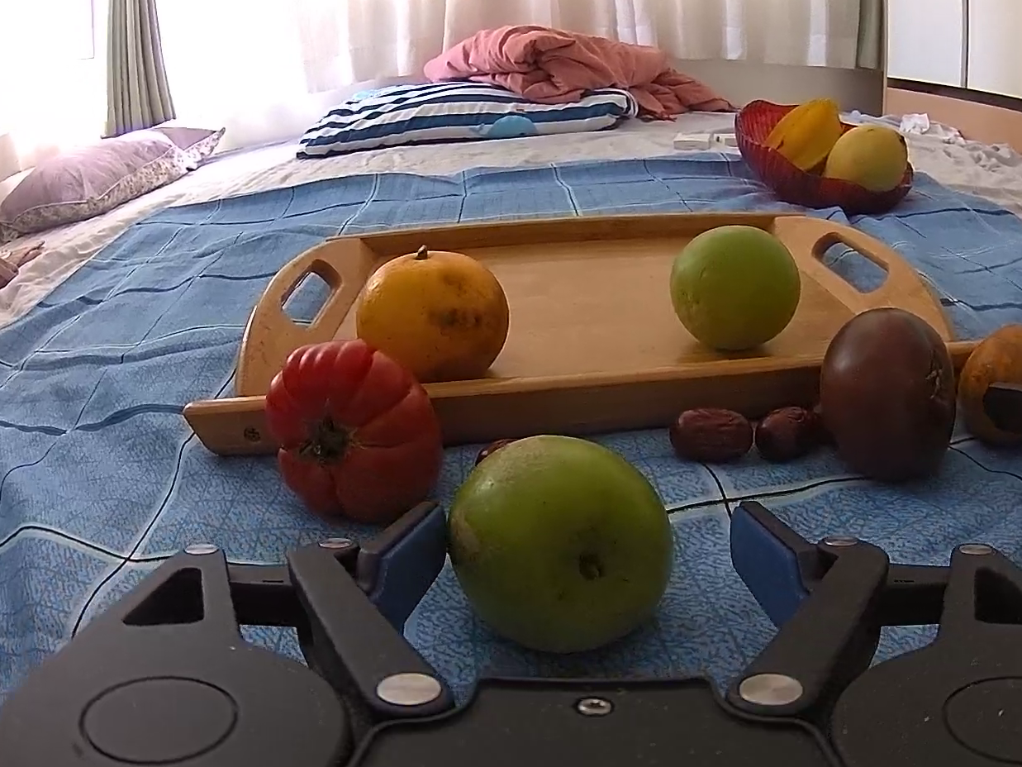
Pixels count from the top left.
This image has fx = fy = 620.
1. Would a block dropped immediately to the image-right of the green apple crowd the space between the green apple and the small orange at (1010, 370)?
Yes
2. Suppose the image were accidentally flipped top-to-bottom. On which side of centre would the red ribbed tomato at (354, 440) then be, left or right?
Left
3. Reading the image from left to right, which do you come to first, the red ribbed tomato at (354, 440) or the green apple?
The red ribbed tomato
